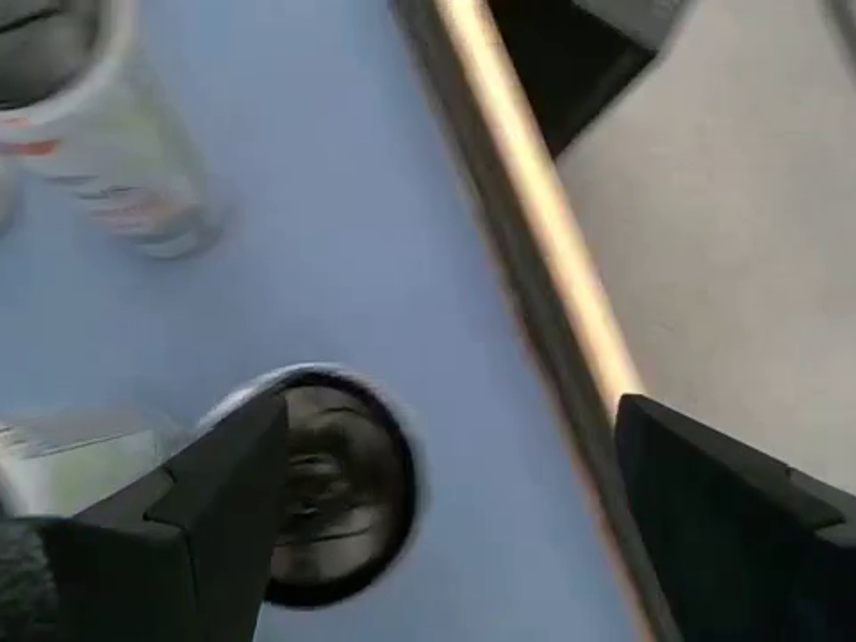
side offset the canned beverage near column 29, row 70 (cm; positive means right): -10
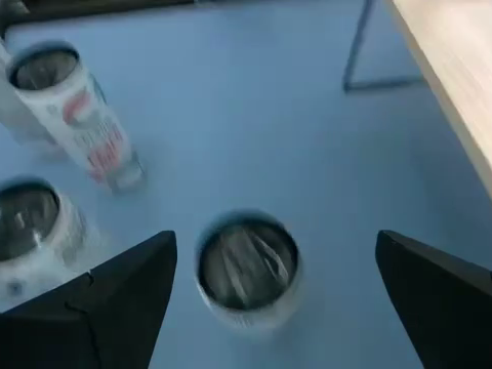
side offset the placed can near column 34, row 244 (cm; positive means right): -14
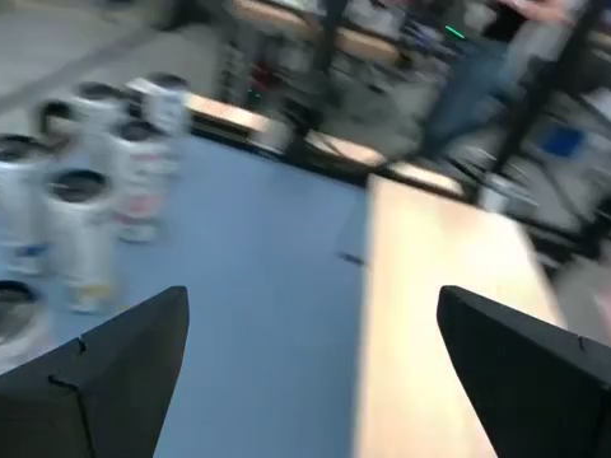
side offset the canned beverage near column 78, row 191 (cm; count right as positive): -20
